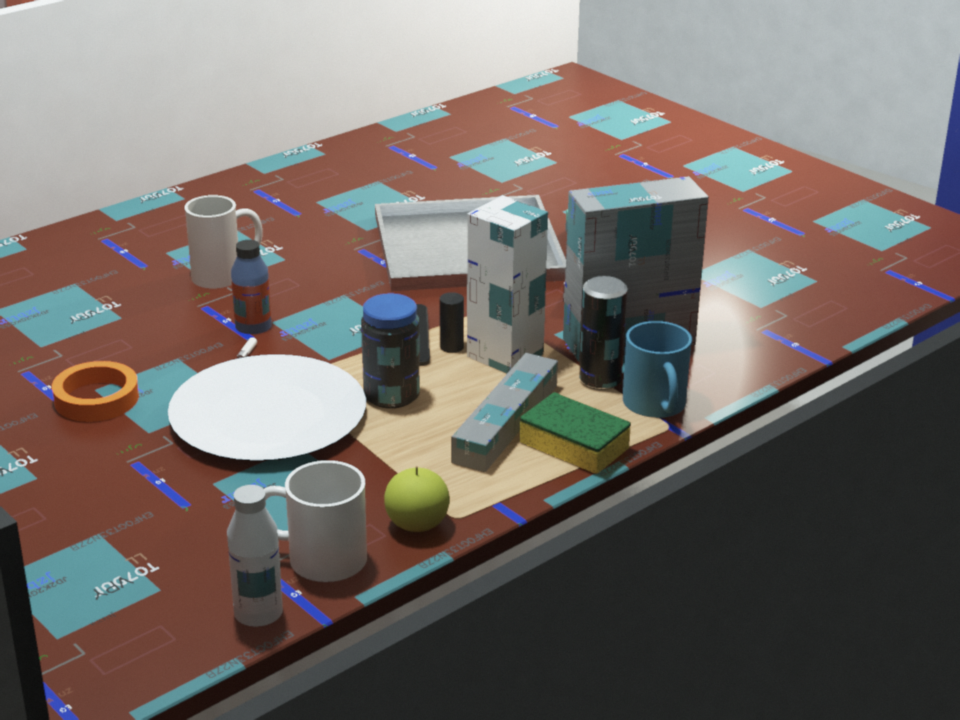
The camera sees the box seen at 503,412 at a depth of 1.92 metres.
The camera sees the spot at 591,0 at a depth of 5.08 metres.
The camera sees the mug seen at 214,238 at a depth of 2.22 metres.
